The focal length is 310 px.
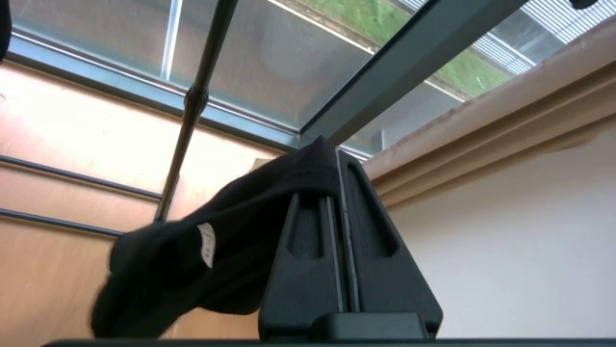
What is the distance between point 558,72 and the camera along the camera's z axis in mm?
561

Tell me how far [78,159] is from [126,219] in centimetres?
21.8

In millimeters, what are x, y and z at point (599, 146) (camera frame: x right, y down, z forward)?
(574, -53, 611)

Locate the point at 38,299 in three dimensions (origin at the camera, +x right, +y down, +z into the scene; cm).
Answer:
(-70.8, 33.1, 81.2)

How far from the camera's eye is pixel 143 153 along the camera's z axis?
973 mm

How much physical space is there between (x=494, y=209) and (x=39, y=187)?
120.6 centimetres

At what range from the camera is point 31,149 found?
85.4 centimetres

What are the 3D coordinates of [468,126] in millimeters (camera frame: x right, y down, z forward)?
(359, -104, 696)

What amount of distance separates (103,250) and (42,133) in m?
0.370

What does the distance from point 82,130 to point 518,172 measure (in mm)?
1185

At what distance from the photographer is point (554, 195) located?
2.172 feet

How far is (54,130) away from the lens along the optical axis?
2.904 ft

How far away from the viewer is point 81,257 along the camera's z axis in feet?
2.835

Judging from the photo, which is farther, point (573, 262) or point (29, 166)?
point (29, 166)

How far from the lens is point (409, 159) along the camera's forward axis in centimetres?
84.4

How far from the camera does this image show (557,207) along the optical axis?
0.652 meters

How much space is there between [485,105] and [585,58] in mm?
172

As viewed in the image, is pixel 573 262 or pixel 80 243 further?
pixel 80 243

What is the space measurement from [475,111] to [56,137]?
1105mm

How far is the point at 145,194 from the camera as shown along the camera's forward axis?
0.955m

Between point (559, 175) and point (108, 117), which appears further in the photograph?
point (108, 117)
